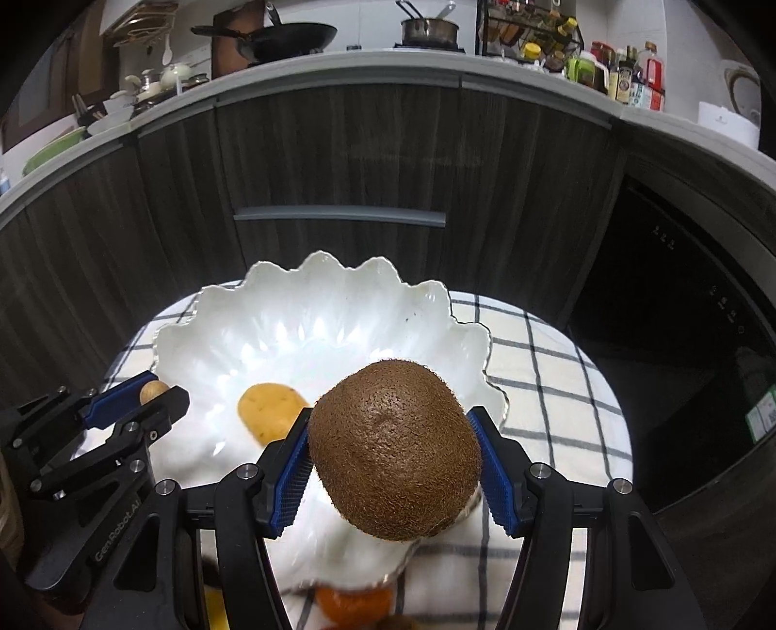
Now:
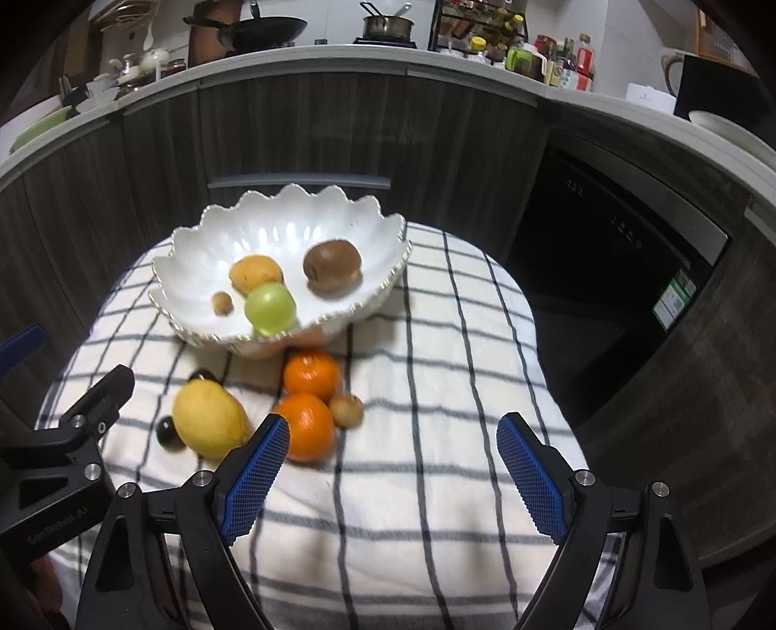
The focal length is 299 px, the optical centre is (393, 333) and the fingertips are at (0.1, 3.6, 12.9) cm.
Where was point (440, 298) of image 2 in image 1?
[527, 425]
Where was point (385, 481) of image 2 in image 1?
out of view
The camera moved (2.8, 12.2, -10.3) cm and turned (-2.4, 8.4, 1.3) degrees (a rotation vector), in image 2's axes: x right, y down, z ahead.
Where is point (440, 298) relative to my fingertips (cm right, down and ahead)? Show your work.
In image 1: (527, 425)
Lens distortion: too large to triangulate
Estimated depth ≈ 34.8 cm
Right of the camera ≈ 5.6 cm
Down from the camera ≈ -4.2 cm
Offset = (right, down, depth) - fingertips = (5.6, -4.2, 34.8) - (0.1, 3.6, 12.9) = (5.5, -7.8, 21.9) cm
Would closing now pinch that exact spot? no
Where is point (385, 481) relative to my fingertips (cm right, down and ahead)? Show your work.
In image 1: out of view, so can't triangulate
Estimated depth ≈ 20.0 cm
Right of the camera ≈ -0.5 cm
Down from the camera ≈ 10.8 cm
Offset = (right, down, depth) - fingertips = (-0.5, 10.8, 20.0) - (0.1, 3.6, 12.9) = (-0.6, 7.2, 7.1) cm
Would closing now pinch that exact spot? no
